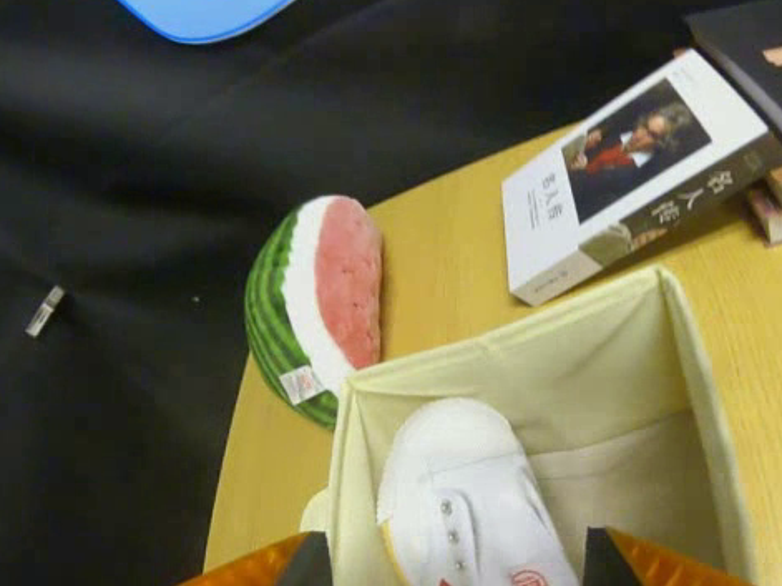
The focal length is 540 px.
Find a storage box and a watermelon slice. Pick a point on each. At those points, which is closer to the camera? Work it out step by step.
Storage box: pixel (590, 371), depth ≈ 31.4 cm
Watermelon slice: pixel (309, 299), depth ≈ 49.9 cm
Comparison: 31.4 < 49.9
Closer: storage box
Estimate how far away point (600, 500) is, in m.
0.352
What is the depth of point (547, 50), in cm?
62.6
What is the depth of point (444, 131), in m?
0.724
